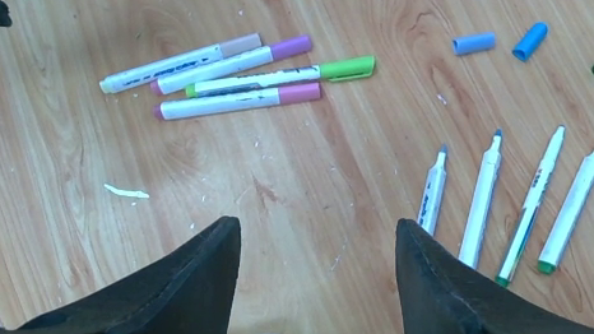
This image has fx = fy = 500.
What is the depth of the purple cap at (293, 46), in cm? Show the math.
Physical span ~ 3.2 cm
Edge pixels: (271, 53), (311, 41)
Span in the image = sqrt((311 - 271)**2 + (53 - 41)**2) = 42 px
Depth = focal length * physical span / span in the image = 500 * 3.2 / 42 = 38.1 cm
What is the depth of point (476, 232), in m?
0.34
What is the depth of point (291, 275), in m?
0.35
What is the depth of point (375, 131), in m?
0.37
